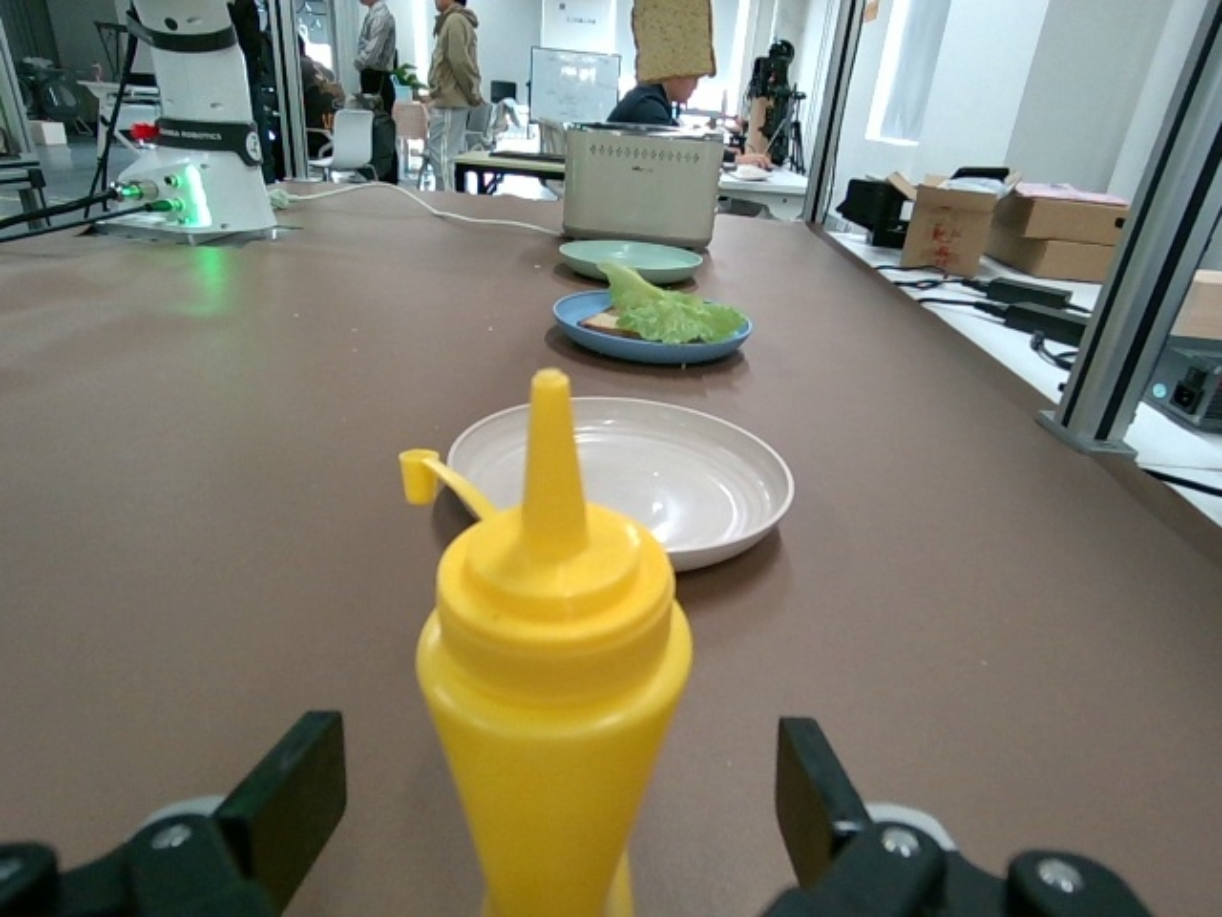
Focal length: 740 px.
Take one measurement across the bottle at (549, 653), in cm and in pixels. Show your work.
Real size ≈ 4.4 cm
Opposite edges: (422, 689), (684, 616)
Size in pixels = √((684 - 422)² + (689 - 616)²) = 272 px
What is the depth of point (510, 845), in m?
0.131
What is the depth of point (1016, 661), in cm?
33.8
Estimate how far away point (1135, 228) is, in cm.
52.8
